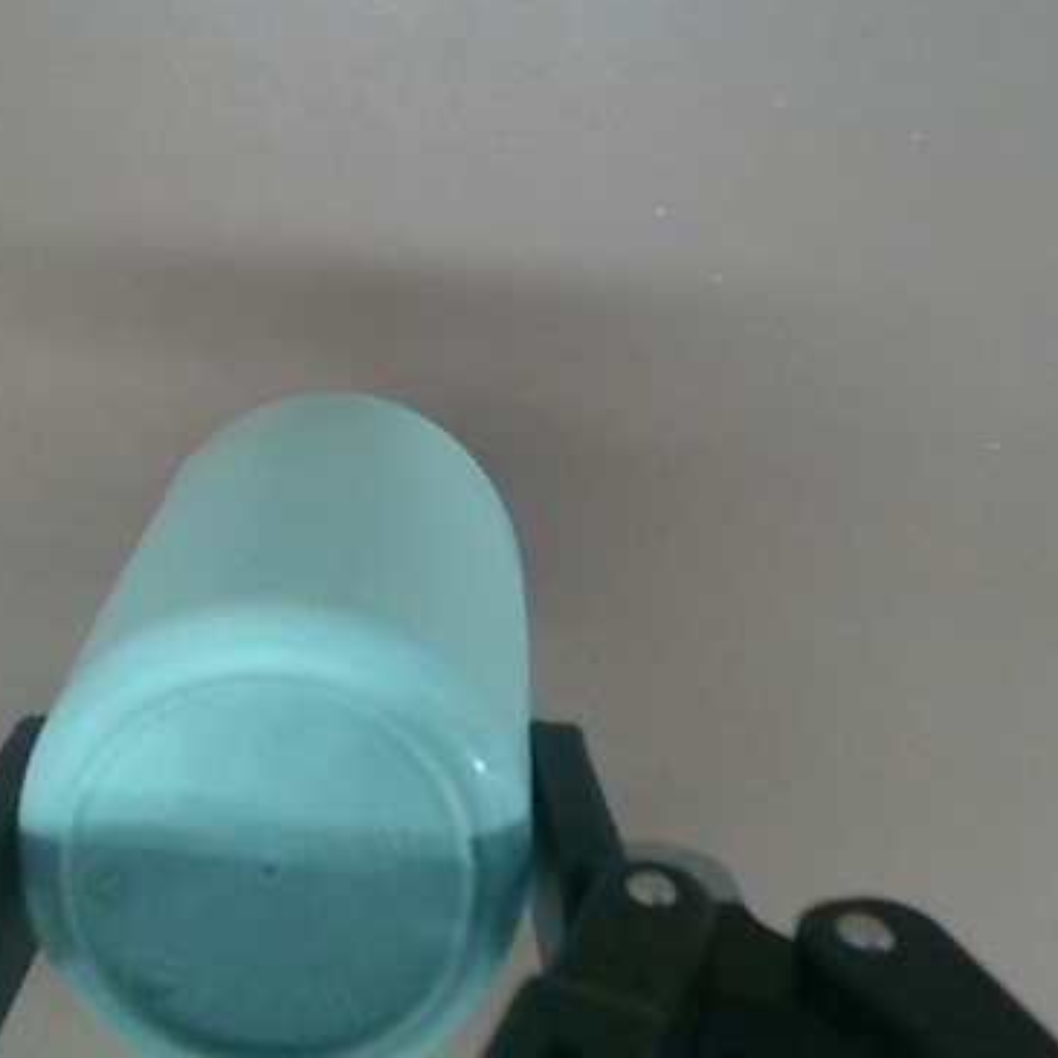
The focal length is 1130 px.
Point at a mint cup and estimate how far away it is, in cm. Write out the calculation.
Pixel: (273, 798)
Endpoints: (47, 726), (526, 726)
Size in pixels = 526 - 47 = 479 px
Physical size ≈ 5.0 cm
Distance from the camera = focal length · physical size / size in pixels = 1130 · 5.0 / 479 = 11.8 cm
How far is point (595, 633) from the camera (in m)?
0.435
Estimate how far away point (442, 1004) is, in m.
0.114
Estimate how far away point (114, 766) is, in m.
0.113
